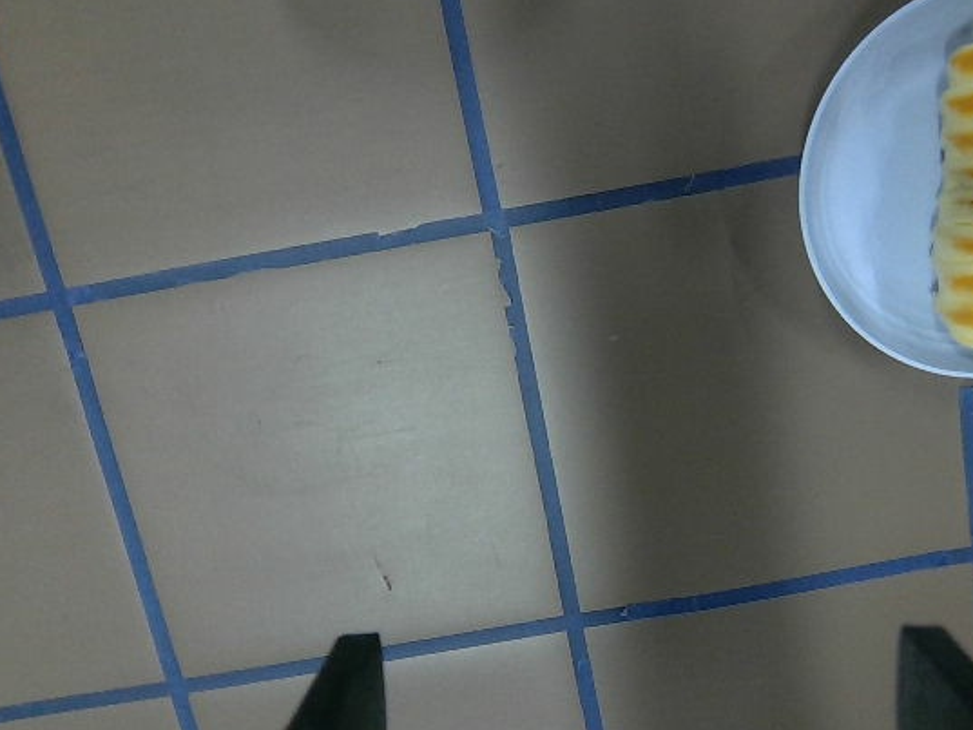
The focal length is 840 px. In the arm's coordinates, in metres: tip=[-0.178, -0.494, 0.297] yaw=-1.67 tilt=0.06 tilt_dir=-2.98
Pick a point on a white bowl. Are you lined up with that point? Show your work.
White bowl: at (868, 180)
Where the gripper would land: (587, 355)
Error right in the image ~ 0.149 m
Error up in the image ~ 0.092 m
Image right, in the arm's axes = (cos(yaw), sin(yaw)) = (cos(-1.67), sin(-1.67)) = (-0.099, -0.995)
Image up, in the arm's axes = (-sin(yaw), cos(yaw)) = (0.995, -0.099)
Move = error right * image right + error up * image up = 0.149 * (-0.099, -0.995) + 0.092 * (0.995, -0.099) = (0.077, -0.157) m
Target = tip + move = (-0.178, -0.494) + (0.077, -0.157) = (-0.101, -0.651) m
Length of the move = sqrt(0.077**2 + (-0.157)**2) = 0.175 m
Lined up (within 0.02 m)? 0.175 >= 0.02, so no
